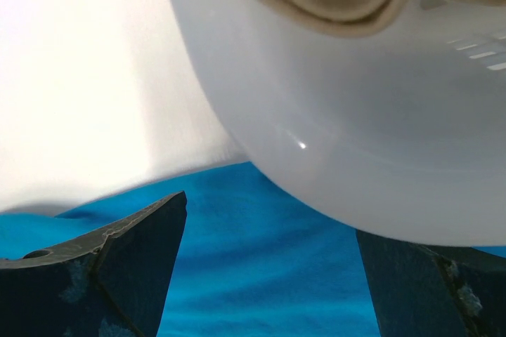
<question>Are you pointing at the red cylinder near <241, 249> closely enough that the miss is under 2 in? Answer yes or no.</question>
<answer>No red cylinder in view.</answer>
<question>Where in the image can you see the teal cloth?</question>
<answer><256, 232></answer>
